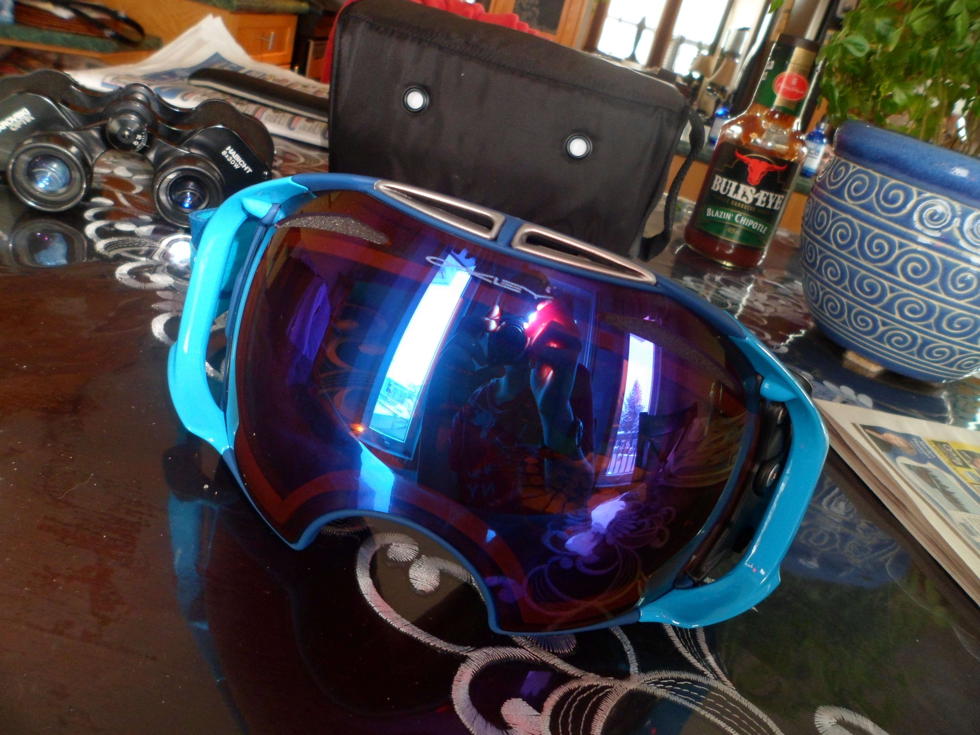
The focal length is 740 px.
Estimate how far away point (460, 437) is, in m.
0.181
